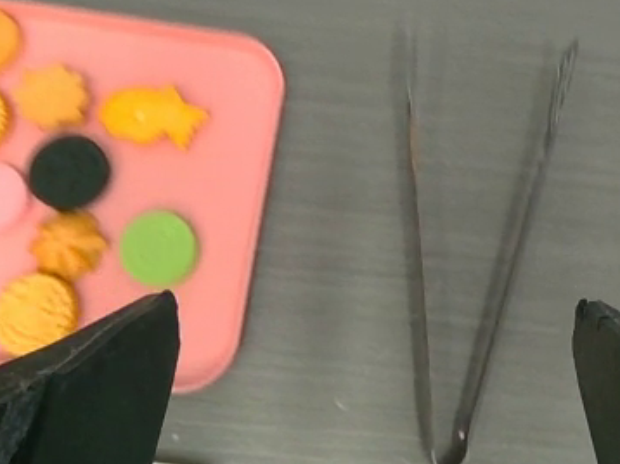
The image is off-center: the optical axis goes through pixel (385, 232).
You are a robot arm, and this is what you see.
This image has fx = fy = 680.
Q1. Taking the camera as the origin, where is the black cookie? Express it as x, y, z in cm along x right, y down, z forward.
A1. [-18.7, -3.6, 39.8]

